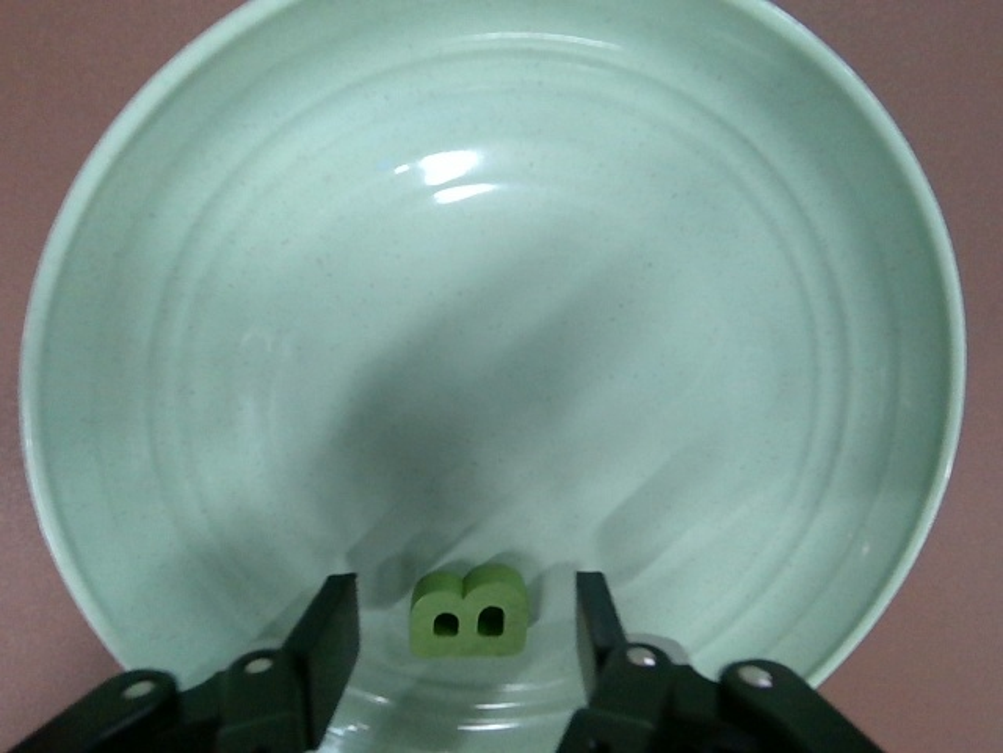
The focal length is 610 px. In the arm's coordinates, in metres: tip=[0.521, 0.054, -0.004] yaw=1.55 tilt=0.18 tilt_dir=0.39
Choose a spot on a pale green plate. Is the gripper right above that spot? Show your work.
Pale green plate: at (188, 314)
Where the gripper would land: (465, 599)
Error right in the picture ~ -0.058 m
Error up in the picture ~ 0.081 m
Picture right, in the arm's axes = (cos(yaw), sin(yaw)) = (cos(1.55), sin(1.55)) = (0.021, 1.000)
Picture up, in the arm's axes = (-sin(yaw), cos(yaw)) = (-1.000, 0.021)
Move = error right * picture right + error up * picture up = -0.058 * (0.021, 1.000) + 0.081 * (-1.000, 0.021) = (-0.082, -0.056) m
New position = tip + move = (0.521, 0.054) + (-0.082, -0.056) = (0.439, -0.002) m
Length of the move = sqrt((-0.082)**2 + (-0.056)**2) = 0.099 m
Lined up (within 0.02 m)? 0.099 >= 0.02, so no
